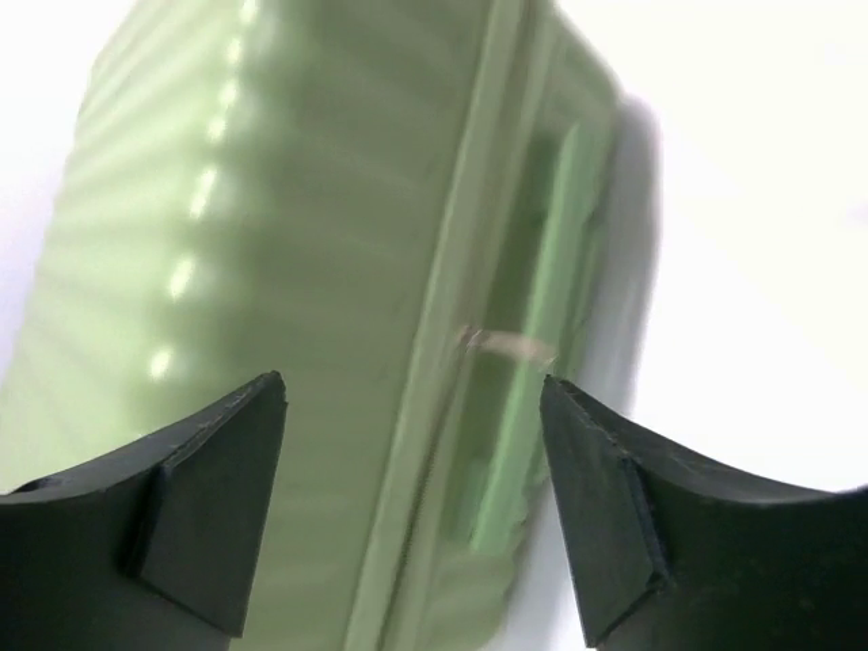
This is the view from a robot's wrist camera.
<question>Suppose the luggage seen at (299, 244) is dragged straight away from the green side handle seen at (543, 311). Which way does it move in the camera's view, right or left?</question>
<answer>left</answer>
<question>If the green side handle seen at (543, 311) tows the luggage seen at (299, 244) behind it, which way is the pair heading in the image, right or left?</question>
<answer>right</answer>
